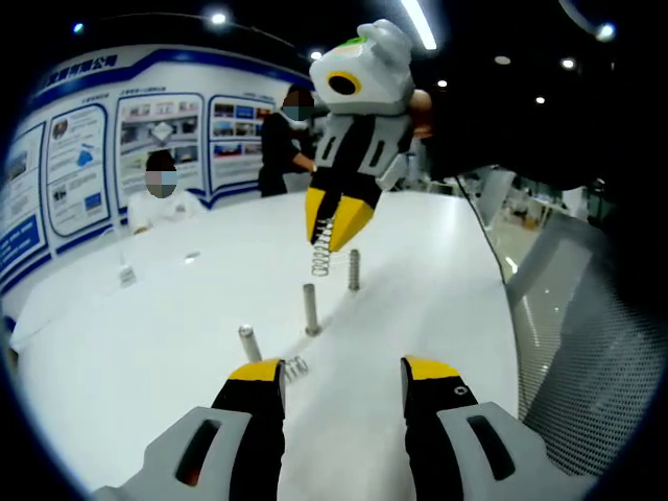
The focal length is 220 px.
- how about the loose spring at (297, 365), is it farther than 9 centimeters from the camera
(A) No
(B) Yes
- B
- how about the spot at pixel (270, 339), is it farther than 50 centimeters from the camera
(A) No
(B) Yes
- A
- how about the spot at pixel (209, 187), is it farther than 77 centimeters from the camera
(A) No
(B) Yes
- B
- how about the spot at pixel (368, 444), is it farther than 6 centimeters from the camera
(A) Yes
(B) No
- A
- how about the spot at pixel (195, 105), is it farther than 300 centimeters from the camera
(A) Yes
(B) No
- B
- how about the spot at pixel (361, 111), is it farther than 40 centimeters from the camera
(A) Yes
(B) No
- B
